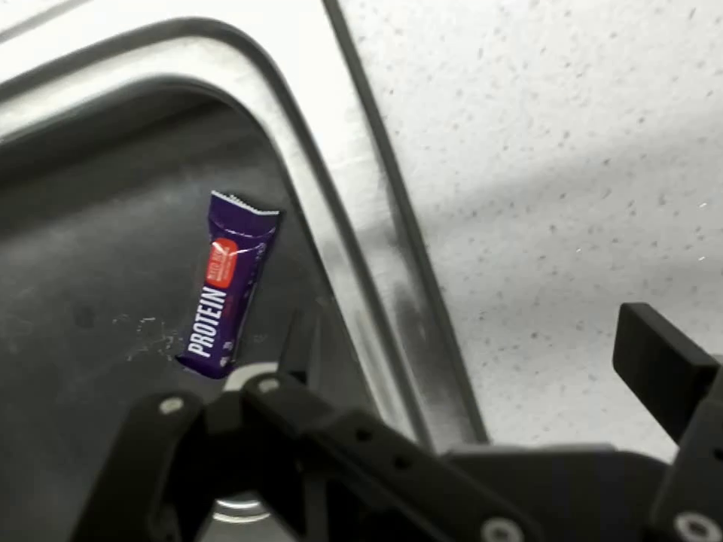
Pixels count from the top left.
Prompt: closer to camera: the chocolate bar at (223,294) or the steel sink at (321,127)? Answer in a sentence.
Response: Out of the chocolate bar at (223,294) and the steel sink at (321,127), closest to the camera is the steel sink.

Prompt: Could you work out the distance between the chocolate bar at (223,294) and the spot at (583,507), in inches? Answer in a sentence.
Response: Between the chocolate bar at (223,294) and the spot at (583,507), the distance is 13.7 inches.

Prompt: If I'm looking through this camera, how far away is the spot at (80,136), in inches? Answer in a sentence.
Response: Measured from the camera, the spot at (80,136) is 14.3 inches away.

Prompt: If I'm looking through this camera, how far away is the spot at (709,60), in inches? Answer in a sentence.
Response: The camera sees the spot at (709,60) at a depth of 8.9 inches.

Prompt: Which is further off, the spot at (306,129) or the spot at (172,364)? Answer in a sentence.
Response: For the spot at (306,129) versus the spot at (172,364), the deeper object is the spot at (172,364).

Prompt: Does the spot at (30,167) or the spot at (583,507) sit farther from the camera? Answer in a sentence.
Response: Depth comparison of the spot at (30,167) and the spot at (583,507): the farther is the spot at (30,167).

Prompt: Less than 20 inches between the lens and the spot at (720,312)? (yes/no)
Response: yes

